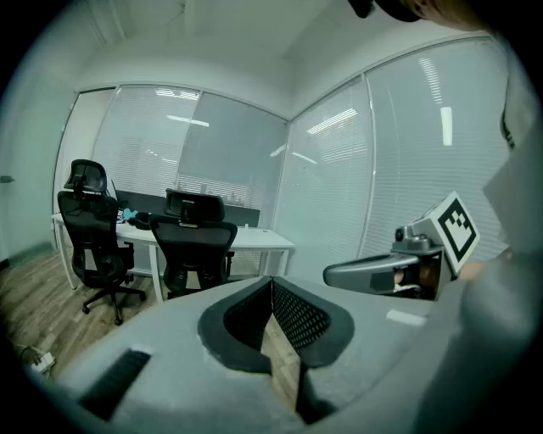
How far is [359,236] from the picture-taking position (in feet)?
2.465

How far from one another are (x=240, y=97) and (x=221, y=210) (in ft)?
5.529

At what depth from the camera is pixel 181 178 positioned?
48.43 inches

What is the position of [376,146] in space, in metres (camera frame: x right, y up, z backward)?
(0.707, 0.468, -0.667)

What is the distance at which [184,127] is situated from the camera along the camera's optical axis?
44.52 inches

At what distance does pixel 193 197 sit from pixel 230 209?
0.934 meters

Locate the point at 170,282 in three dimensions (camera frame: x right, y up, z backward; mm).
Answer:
(-763, -509, -742)

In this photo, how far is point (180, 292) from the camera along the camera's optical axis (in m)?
0.727

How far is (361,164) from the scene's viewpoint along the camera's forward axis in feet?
2.522

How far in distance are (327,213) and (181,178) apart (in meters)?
1.539

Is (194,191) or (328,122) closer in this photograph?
(328,122)

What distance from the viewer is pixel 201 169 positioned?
4.297 feet

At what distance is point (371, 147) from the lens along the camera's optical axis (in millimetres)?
700

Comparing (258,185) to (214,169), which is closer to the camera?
(214,169)

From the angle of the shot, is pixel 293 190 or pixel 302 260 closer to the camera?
pixel 302 260

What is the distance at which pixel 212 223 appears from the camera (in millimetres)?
660

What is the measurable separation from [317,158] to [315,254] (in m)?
0.920
